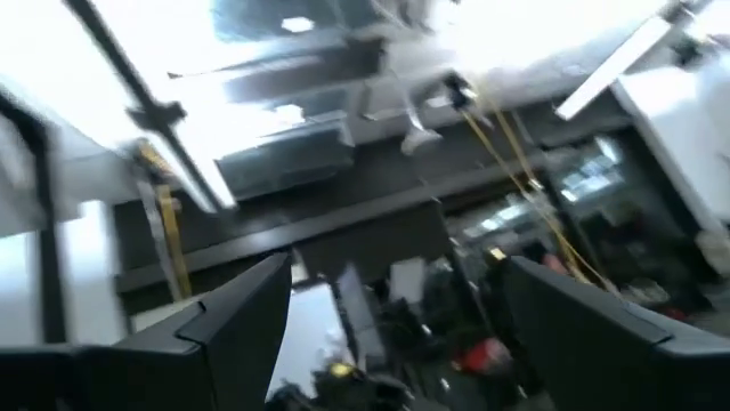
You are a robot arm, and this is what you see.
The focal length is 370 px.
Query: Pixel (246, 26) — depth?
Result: 174.1 cm.
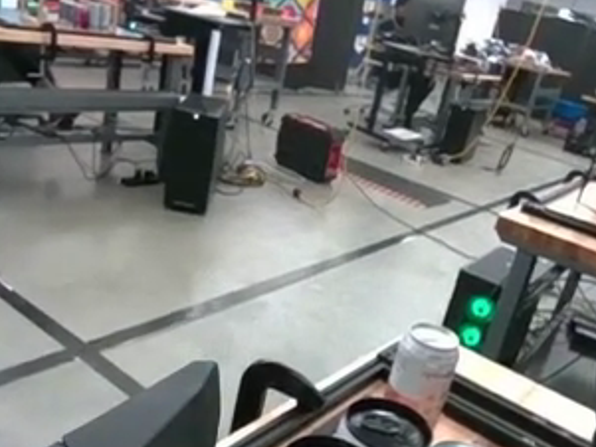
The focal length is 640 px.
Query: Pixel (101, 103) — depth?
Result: 373.0 cm.
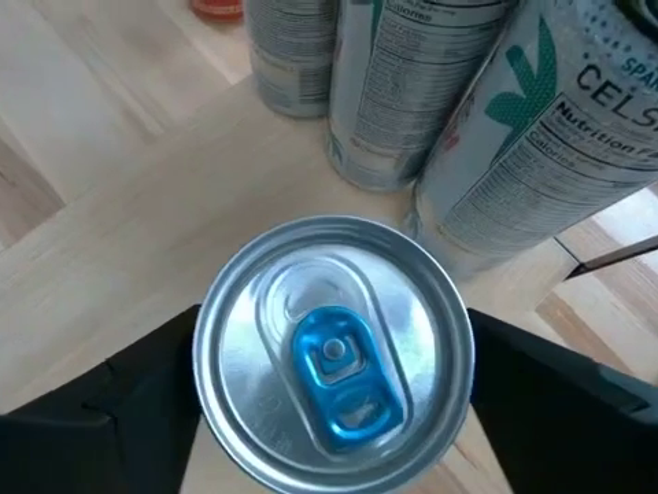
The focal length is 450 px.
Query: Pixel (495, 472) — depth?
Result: 24.4 cm.
